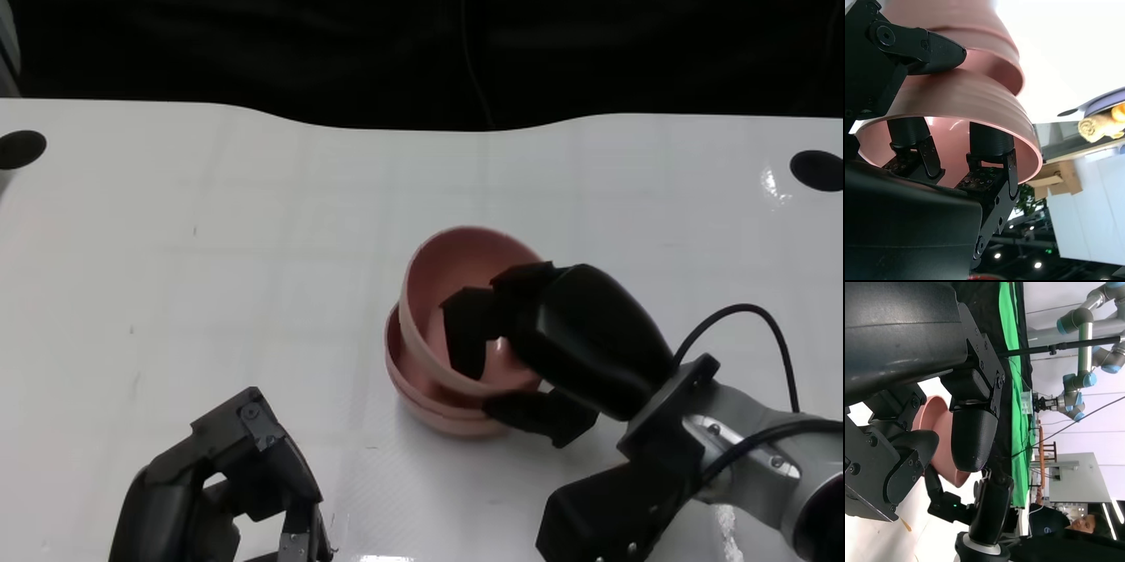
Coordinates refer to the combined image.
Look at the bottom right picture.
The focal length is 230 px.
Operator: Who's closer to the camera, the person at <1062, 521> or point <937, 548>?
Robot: Point <937, 548>.
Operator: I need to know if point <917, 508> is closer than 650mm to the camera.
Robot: Yes.
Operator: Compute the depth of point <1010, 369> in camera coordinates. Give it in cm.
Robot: 106.1cm.
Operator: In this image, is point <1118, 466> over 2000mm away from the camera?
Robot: Yes.
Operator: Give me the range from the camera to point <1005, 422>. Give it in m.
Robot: 1.103m.
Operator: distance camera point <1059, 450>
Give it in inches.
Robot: 102.1in.
